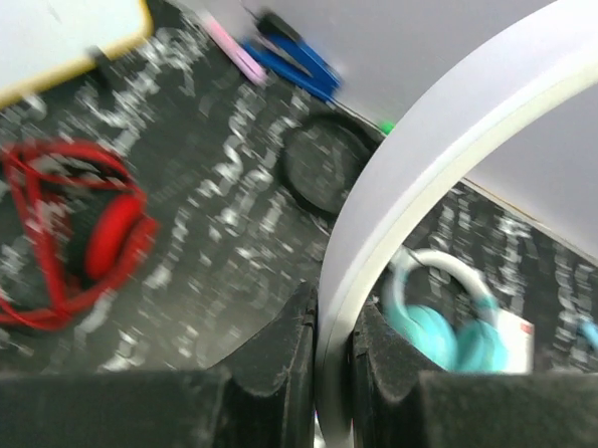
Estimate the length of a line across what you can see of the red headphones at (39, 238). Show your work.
Real size ≈ 17.0 cm
Endpoints: (39, 142), (39, 328)
Size in the image = 328 - 142 = 186 px
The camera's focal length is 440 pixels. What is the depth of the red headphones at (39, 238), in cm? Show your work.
Depth = focal length × real size / size in the image = 440 × 17.0 / 186 = 40.2 cm
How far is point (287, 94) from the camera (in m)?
0.629
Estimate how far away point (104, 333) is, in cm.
42.5
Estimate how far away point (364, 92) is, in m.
0.663
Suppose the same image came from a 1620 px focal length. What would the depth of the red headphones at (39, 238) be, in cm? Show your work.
Depth = focal length × real size / size in the image = 1620 × 17.0 / 186 = 148.1 cm
